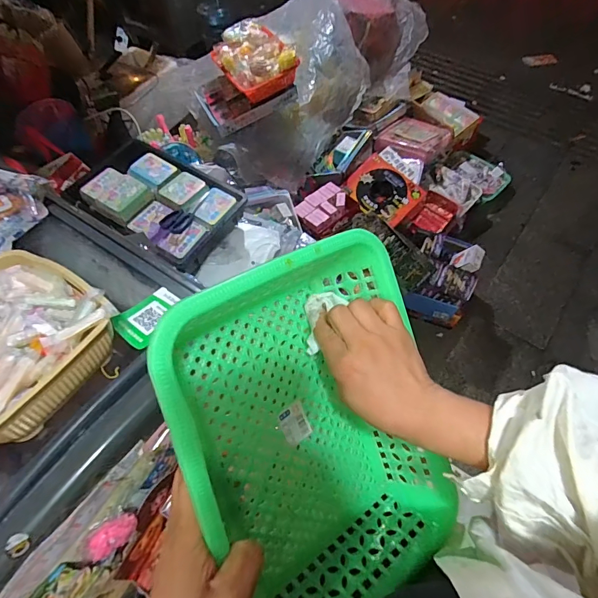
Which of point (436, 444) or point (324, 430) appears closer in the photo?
point (436, 444)

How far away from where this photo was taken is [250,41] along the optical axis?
129.2 cm

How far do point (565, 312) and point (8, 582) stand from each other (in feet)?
5.972

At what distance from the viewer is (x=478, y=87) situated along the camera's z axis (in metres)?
2.306

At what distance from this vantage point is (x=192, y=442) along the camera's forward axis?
24.7cm

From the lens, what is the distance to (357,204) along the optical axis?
4.613 feet

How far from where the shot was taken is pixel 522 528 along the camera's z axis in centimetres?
29.8

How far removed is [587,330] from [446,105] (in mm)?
1209

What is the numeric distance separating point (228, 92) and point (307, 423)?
4.508 ft

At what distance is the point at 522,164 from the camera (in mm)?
1916

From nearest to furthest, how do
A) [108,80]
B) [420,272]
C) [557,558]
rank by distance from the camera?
[557,558] → [420,272] → [108,80]

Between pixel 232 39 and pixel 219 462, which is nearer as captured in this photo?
pixel 219 462

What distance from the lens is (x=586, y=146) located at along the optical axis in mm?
1985

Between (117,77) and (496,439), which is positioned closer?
(496,439)

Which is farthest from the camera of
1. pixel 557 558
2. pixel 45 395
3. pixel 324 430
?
pixel 45 395

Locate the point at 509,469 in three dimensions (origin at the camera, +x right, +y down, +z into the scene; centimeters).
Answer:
(14.6, 11.8, 27.8)

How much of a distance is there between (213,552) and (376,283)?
24.7 cm

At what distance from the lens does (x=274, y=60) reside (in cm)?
129.8

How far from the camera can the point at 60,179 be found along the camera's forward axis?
1.132m

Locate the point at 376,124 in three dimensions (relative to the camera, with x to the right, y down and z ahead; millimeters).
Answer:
(354, -802, 1839)

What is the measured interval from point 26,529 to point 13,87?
1.332 metres

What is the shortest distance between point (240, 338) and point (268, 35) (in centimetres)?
133.3

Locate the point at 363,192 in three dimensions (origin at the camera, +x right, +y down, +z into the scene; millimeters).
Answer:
(234, -387, 1449)
